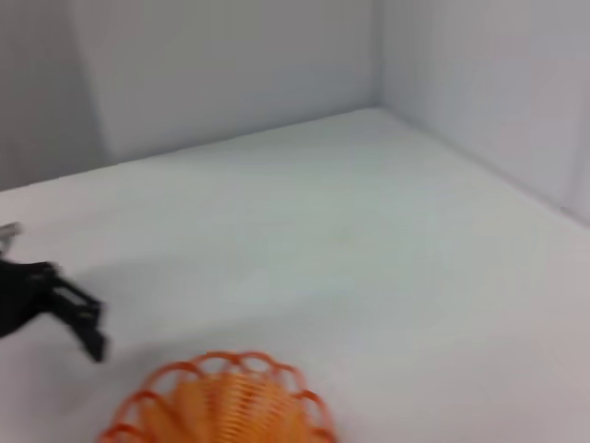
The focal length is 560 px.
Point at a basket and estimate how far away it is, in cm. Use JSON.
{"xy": [254, 399], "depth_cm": 34.4}
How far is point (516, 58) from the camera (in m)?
0.552
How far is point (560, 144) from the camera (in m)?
0.520
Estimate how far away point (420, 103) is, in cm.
73.7
